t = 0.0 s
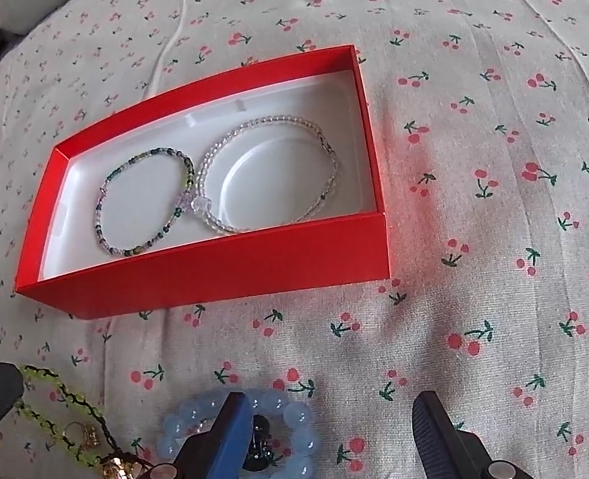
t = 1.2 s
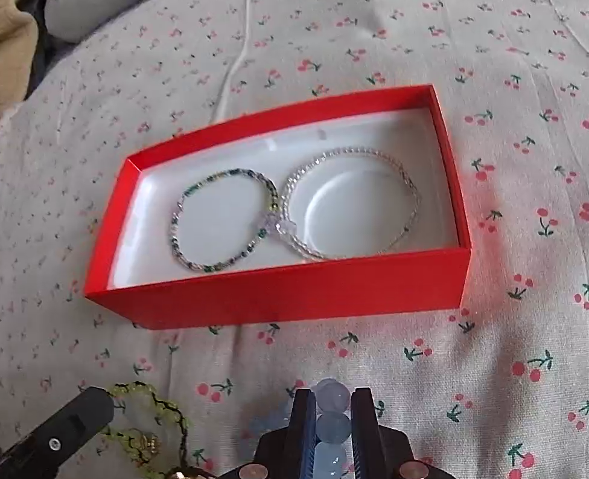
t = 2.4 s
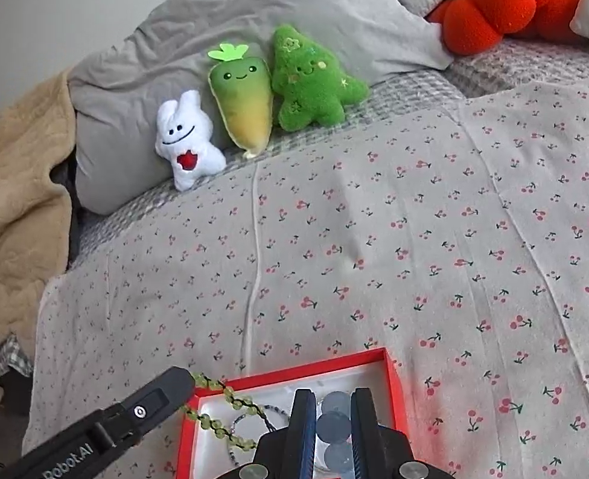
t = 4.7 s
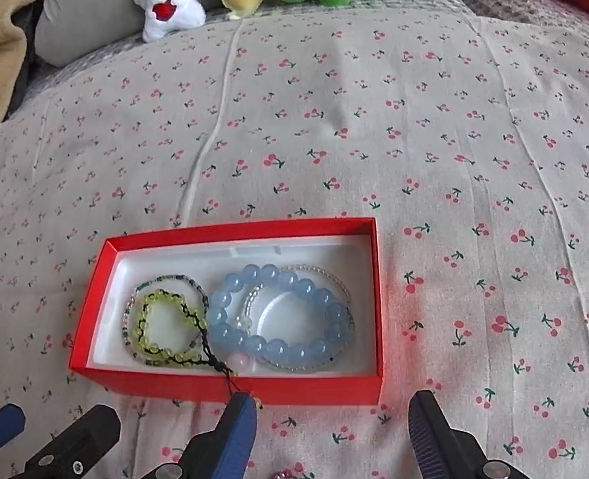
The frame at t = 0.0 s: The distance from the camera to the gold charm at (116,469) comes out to 13.7 cm.
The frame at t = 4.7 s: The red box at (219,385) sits 17.3 cm from the camera.
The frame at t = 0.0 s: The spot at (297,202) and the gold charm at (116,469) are 14.9 cm apart.
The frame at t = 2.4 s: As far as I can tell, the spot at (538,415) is 19.7 cm from the camera.
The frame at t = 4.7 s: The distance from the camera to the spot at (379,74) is 35.4 cm.
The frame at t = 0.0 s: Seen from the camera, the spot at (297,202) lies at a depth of 14.7 cm.
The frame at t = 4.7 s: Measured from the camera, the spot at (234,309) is 20.7 cm away.
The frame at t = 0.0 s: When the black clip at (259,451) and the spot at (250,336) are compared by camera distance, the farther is the spot at (250,336).
